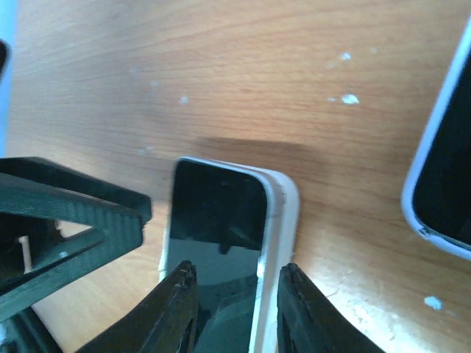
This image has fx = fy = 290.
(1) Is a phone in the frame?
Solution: Yes.
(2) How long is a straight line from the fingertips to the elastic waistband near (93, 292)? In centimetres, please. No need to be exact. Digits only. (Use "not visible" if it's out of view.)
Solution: not visible
